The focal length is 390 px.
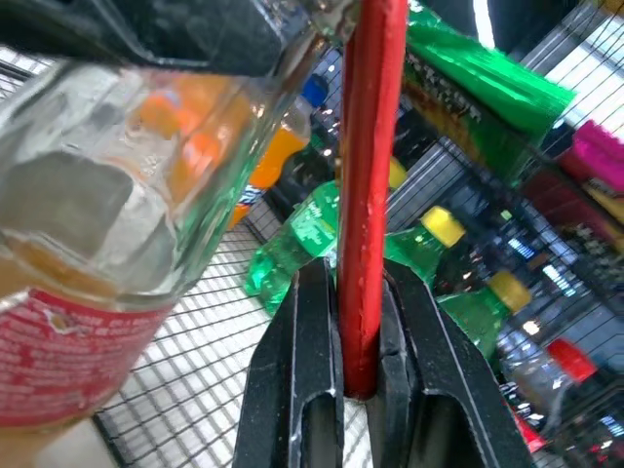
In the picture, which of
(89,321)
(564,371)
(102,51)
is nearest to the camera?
(102,51)

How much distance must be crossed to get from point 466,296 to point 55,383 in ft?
0.906

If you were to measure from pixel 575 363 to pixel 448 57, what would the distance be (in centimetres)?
21.8

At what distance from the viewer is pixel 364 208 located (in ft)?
0.199

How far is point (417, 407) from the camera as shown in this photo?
60 millimetres

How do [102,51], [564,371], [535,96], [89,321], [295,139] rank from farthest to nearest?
[295,139] → [564,371] → [535,96] → [89,321] → [102,51]

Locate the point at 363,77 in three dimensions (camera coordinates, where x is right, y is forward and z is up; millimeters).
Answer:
(8, 57, 23)

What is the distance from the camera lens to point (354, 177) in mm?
60

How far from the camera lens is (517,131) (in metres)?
0.175

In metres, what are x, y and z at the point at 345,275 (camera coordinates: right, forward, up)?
(0.006, 0.065, -0.007)

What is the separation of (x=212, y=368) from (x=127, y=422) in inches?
2.58

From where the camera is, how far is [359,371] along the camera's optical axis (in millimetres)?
68

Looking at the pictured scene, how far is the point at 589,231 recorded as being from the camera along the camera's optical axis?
0.241 metres

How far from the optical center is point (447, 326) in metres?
0.069

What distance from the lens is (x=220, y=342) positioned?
25.4 cm

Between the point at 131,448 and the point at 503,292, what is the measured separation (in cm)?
24.9

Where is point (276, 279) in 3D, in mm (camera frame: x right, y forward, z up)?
(-25, 309, -37)

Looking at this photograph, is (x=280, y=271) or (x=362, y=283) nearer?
(x=362, y=283)

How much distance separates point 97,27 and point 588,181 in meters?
0.183

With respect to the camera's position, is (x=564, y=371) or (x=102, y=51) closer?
(x=102, y=51)

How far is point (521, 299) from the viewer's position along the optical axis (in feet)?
0.892

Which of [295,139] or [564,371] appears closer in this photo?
[564,371]

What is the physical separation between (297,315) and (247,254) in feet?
0.990
